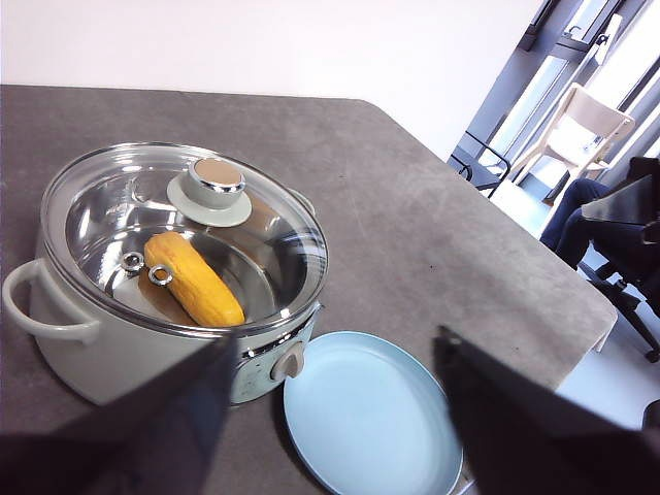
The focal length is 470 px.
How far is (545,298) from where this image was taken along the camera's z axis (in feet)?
2.720

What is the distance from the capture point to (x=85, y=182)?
410mm

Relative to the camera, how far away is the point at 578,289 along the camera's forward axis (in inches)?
35.46

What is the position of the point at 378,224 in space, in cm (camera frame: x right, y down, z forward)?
(7.1, -4.1, 79.8)

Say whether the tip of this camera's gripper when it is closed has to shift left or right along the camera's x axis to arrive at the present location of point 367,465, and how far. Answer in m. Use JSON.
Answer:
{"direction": "right", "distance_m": 0.029}

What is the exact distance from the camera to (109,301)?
0.322 meters

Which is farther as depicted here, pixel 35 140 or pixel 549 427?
pixel 35 140

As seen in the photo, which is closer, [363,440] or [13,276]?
[13,276]

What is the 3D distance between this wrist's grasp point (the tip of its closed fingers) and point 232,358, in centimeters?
2.9

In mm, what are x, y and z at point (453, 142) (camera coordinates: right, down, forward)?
(437, -399, 1773)

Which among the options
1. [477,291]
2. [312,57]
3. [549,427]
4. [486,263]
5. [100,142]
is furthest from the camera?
[312,57]

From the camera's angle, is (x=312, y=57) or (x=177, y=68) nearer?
(x=177, y=68)

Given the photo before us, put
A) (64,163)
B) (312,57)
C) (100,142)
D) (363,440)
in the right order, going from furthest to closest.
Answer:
(312,57) → (100,142) → (64,163) → (363,440)

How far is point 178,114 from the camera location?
81.3 centimetres

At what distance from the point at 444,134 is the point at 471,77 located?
0.224 metres

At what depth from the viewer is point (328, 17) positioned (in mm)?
978

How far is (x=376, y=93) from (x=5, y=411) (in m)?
1.110

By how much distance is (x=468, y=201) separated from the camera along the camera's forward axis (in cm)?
100.7

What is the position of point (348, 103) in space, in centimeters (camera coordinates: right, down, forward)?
(2.6, -36.1, 117.1)

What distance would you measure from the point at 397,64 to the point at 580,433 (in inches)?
49.91

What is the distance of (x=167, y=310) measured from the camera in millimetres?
458

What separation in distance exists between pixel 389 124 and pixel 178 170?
78.8 centimetres

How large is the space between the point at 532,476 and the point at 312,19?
101.3cm

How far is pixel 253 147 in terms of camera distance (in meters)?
0.827

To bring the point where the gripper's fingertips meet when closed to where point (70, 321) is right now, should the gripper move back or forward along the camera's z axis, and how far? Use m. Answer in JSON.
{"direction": "forward", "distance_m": 0.199}

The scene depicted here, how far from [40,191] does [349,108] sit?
752 mm

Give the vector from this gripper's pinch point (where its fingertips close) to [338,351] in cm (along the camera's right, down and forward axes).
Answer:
(0.1, 9.1, 40.2)
